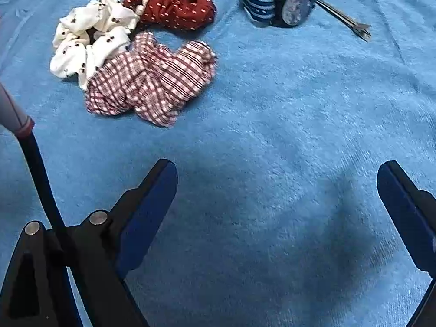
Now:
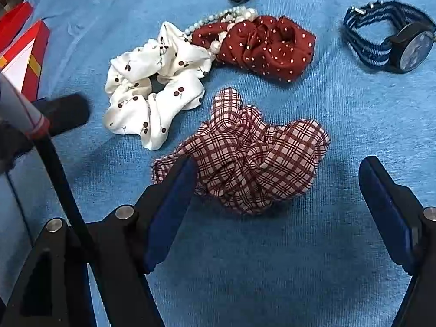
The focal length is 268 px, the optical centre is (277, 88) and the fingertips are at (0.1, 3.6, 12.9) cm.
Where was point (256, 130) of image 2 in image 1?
[164, 57]
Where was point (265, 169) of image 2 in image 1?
[166, 69]
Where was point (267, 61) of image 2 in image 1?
[177, 15]
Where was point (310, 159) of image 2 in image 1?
[198, 64]
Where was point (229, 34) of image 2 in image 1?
out of view
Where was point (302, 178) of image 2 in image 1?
[193, 77]
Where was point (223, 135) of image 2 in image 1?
[139, 55]
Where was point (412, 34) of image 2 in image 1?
out of view
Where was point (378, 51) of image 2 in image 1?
[264, 7]
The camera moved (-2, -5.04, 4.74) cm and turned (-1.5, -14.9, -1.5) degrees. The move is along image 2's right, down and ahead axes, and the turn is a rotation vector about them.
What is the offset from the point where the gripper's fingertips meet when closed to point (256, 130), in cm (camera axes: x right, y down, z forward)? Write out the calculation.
In image 1: (164, 57)
Lens distortion: small
Corrected for the turn = (164, 57) rotated by (1.5, 14.9, 1.5) degrees = (240, 50)
Parallax in y = 50 - 130 = -80 px
Pixels from centre = 50 - 88 = -38 px
Depth = (focal length * move down - pixels from centre * move ahead) / parallax = (268 * (-5.04) - (-38) * 4.74) / (-80) = (-1350.72 - (-180.12)) / (-80) = -1170.6 / (-80) = 14.6 cm
Right of the camera = (x - centre x) * depth / focal length = (256 - 277) * 14.6 / 268 = -1.1 cm
Down from the camera = (y - centre y) * depth / focal length = (130 - 88) * 14.6 / 268 = 2.3 cm
Offset = (right, down, depth) - fingertips = (-1.1, 2.3, 14.6) - (0.1, 3.6, 12.9) = (-1.2, -1.3, 1.7) cm
Between the fingers? no
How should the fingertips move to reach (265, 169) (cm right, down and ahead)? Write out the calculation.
In image 1: (166, 69)
Lens distortion: small
Corrected for the turn = (166, 69) rotated by (1.5, 14.9, 1.5) degrees = (242, 62)
Parallax in y = 62 - 169 = -107 px
Pixels from centre = 62 - 88 = -26 px
Depth = (focal length * move down - pixels from centre * move ahead) / parallax = (268 * (-5.04) - (-26) * 4.74) / (-107) = (-1350.72 - (-123.24)) / (-107) = -1227.48 / (-107) = 11.5 cm
Right of the camera = (x - centre x) * depth / focal length = (265 - 277) * 11.5 / 268 = -0.5 cm
Down from the camera = (y - centre y) * depth / focal length = (169 - 88) * 11.5 / 268 = 3.5 cm
Offset = (right, down, depth) - fingertips = (-0.5, 3.5, 11.5) - (0.1, 3.6, 12.9) = (-0.6, -0.1, -1.4) cm
Between the fingers? yes
